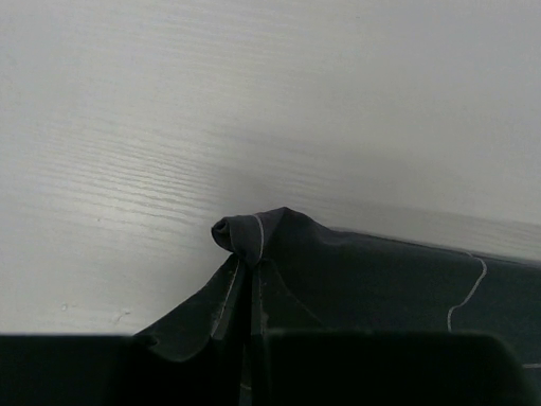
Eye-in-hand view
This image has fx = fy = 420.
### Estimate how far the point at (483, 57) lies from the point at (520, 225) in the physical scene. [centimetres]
7.6 centimetres.

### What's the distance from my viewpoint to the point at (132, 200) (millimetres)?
172 millimetres.

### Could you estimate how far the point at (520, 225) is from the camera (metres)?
0.184 metres.

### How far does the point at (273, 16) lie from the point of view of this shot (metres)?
0.176 metres.

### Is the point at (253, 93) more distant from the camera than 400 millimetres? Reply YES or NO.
NO.

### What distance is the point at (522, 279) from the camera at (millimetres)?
179 millimetres.

